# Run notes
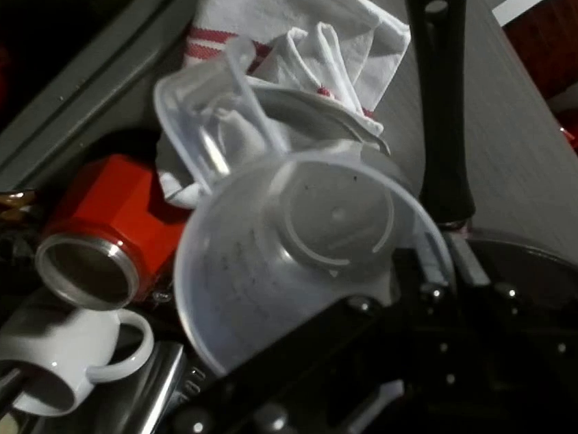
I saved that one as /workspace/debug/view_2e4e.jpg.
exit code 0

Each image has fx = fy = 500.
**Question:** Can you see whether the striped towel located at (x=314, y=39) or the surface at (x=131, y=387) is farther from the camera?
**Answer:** the surface at (x=131, y=387)

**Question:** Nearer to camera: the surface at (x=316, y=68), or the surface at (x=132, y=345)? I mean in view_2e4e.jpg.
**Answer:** the surface at (x=316, y=68)

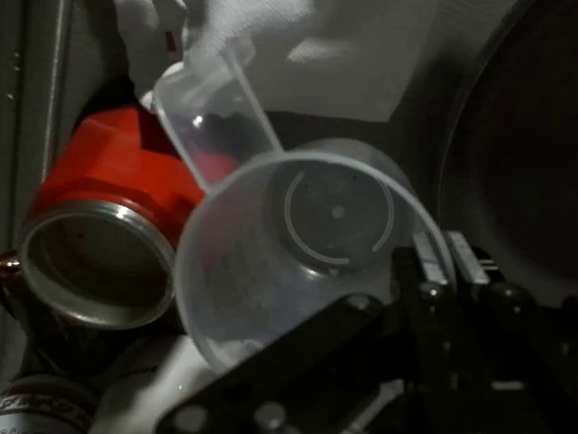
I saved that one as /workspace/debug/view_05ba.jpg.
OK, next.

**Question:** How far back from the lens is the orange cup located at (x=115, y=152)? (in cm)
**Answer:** 24.6 centimetres

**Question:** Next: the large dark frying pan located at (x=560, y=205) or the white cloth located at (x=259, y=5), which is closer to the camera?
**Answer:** the white cloth

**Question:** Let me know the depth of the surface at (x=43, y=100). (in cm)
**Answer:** 32.5 centimetres

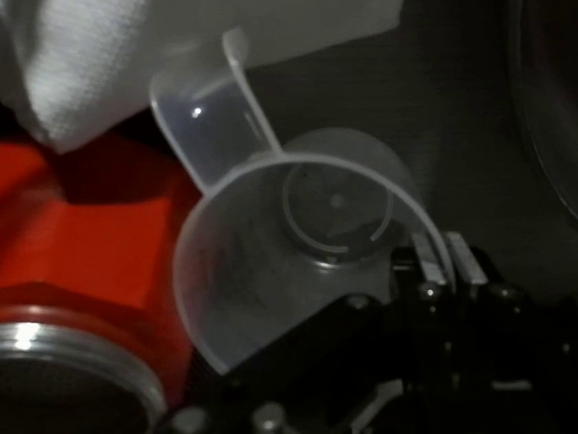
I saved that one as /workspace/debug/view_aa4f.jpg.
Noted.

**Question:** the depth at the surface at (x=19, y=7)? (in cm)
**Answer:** 12.6 centimetres

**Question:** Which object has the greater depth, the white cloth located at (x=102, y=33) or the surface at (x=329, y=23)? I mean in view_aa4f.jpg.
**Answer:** the surface at (x=329, y=23)

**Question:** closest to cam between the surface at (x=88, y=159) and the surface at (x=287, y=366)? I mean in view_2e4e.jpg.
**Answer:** the surface at (x=287, y=366)

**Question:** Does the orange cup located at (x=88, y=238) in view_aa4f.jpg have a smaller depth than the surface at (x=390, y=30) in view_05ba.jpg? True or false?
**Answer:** true

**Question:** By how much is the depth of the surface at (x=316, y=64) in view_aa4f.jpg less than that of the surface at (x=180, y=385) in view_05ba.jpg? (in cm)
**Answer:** 14.2 centimetres

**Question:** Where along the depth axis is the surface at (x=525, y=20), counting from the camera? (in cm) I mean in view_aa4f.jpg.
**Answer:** 19.4 centimetres

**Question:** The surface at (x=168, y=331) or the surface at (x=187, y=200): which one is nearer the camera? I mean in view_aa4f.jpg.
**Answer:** the surface at (x=168, y=331)

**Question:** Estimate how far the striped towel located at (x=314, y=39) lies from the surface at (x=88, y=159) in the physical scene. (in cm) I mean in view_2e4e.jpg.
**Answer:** 22.8 centimetres

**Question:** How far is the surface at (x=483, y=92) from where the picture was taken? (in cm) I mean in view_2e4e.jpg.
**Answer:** 35.2 centimetres

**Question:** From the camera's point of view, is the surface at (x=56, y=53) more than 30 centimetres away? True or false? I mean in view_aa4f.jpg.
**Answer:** false

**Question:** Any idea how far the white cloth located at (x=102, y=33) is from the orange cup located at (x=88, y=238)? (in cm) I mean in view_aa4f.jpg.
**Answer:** 5.6 centimetres

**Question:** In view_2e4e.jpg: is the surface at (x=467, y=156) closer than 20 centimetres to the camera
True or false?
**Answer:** false

